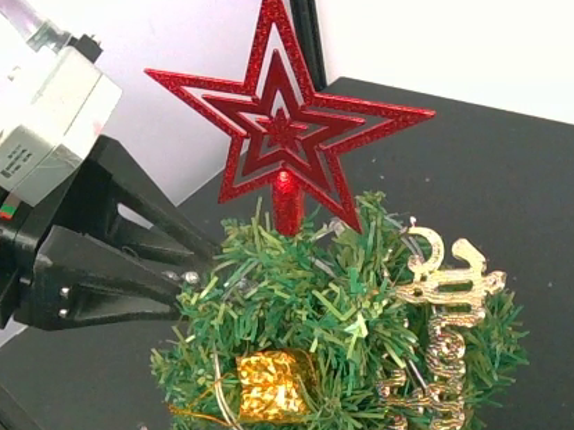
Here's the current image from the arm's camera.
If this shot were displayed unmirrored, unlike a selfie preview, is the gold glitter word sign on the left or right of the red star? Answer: Right.
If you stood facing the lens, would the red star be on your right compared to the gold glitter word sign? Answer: Yes.
